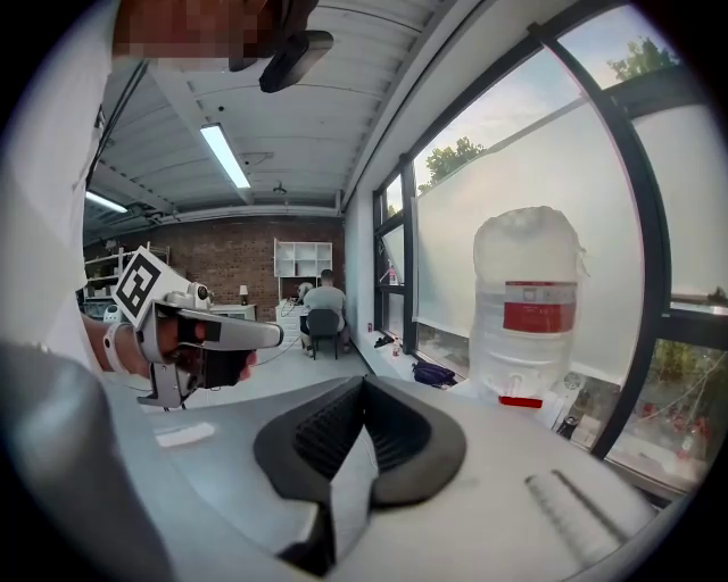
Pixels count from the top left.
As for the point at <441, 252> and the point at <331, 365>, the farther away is the point at <331, 365>.
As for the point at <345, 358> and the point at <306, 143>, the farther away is the point at <345, 358>.
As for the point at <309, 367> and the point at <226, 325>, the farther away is the point at <309, 367>.
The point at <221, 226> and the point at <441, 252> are 4.0 m apart.
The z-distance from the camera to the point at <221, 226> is 2.8 m.
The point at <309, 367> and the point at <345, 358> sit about 0.6 m from each other.
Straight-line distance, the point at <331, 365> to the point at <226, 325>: 2.4 m.
